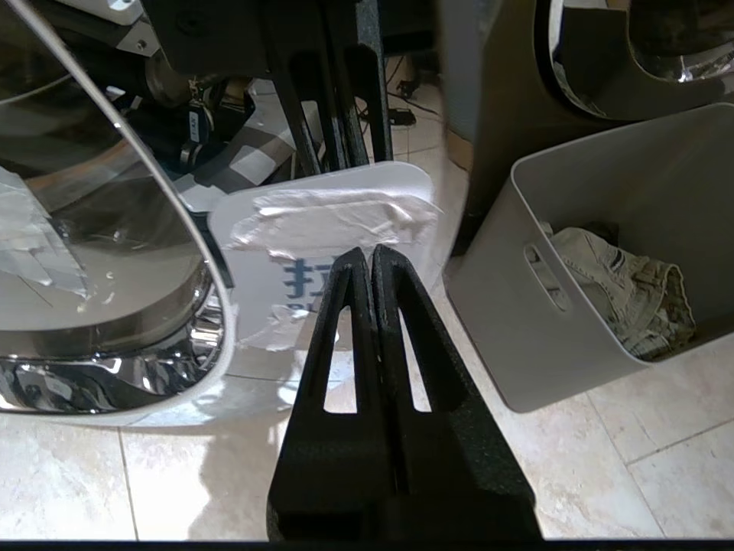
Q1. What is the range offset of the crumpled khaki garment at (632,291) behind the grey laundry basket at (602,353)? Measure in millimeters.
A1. 306

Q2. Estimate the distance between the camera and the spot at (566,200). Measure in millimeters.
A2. 784

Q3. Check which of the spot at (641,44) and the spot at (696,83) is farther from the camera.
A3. spot at (696,83)

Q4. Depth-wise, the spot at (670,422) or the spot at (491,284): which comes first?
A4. spot at (491,284)

